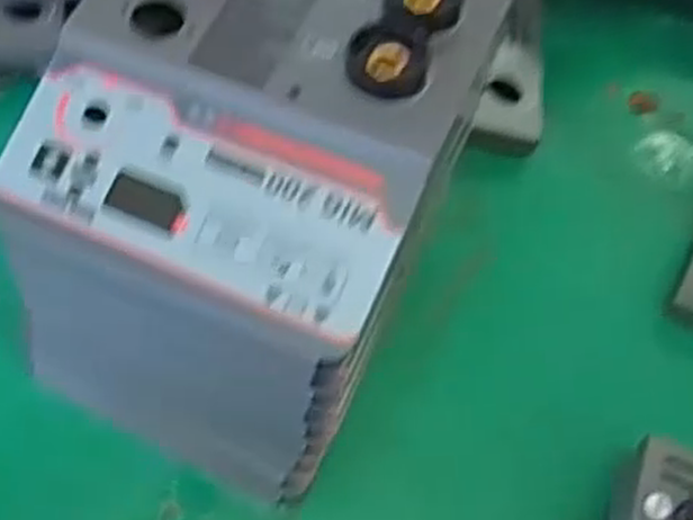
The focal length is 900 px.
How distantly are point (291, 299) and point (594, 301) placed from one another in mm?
228

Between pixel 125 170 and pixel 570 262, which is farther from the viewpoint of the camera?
pixel 570 262

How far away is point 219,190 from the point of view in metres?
0.331

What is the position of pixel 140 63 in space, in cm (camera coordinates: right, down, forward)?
(-8.1, -7.7, 34.5)

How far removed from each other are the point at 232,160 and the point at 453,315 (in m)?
0.197

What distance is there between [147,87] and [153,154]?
0.029 metres

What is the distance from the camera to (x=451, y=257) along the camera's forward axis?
50.4 cm

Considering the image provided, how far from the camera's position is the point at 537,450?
466 mm

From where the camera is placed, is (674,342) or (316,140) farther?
(674,342)

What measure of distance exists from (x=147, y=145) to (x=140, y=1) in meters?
0.063

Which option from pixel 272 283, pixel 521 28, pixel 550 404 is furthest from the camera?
pixel 521 28

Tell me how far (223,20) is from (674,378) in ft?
0.964

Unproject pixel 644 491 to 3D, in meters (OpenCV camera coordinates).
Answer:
(0.129, 0.102, 0.417)

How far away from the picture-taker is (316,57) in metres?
0.344

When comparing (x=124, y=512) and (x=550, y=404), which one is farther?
(x=550, y=404)

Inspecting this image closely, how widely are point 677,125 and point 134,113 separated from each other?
37.3cm

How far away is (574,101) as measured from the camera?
0.570m

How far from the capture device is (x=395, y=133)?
0.332 metres

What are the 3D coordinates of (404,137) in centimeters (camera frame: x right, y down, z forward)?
(2.0, -4.4, 33.1)

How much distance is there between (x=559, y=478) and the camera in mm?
462

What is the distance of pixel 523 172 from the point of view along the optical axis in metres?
0.534

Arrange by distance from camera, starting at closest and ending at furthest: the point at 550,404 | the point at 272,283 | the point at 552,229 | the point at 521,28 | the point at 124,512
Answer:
the point at 272,283, the point at 124,512, the point at 550,404, the point at 552,229, the point at 521,28

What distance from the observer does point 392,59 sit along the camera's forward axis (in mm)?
338
